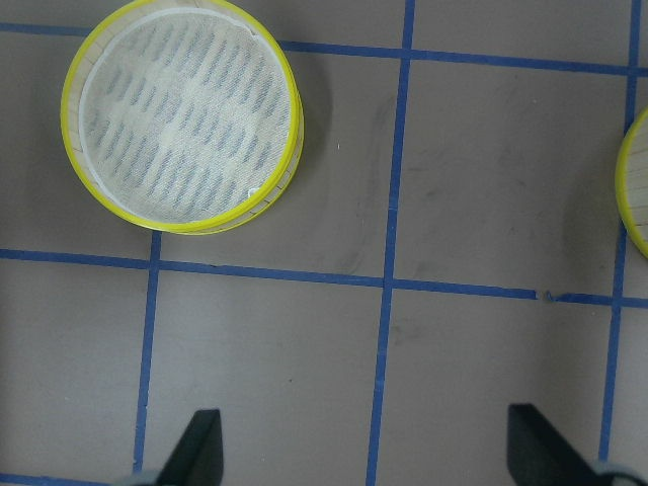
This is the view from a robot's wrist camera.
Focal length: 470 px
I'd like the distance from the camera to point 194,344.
48.7 centimeters
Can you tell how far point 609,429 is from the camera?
48.2 centimeters
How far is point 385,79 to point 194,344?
33.9 centimeters
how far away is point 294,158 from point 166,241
16.2 centimeters
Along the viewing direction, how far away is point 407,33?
48.4 centimeters
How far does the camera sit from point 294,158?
44.4 centimeters
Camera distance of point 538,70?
48.3 centimeters
